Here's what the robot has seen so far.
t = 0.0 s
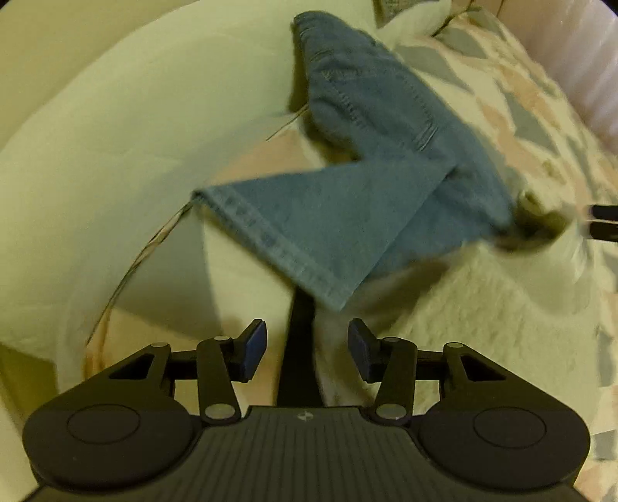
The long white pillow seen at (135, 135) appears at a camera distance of 227 mm.
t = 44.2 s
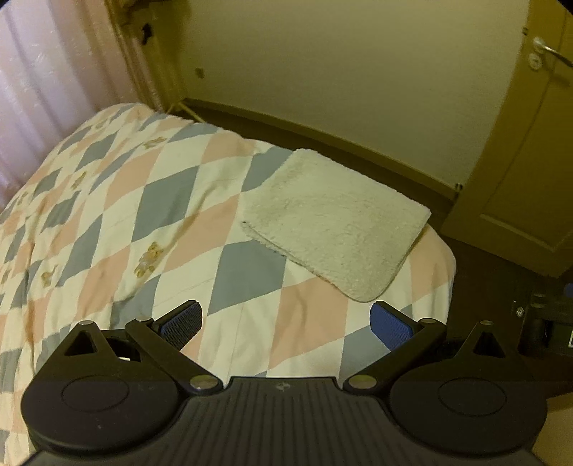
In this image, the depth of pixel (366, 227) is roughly 446 mm.
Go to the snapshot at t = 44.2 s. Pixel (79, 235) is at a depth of 574 mm.
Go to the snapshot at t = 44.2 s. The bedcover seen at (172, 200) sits 571 mm from the camera.
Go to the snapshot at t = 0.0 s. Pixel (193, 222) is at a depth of 234 mm.
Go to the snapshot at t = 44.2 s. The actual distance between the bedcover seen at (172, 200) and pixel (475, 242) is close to 1313 mm.
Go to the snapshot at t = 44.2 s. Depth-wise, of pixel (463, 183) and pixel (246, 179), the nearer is pixel (246, 179).
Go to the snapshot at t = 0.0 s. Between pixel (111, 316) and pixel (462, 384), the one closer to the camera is pixel (462, 384).
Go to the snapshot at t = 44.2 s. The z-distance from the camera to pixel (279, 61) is 1294 mm.
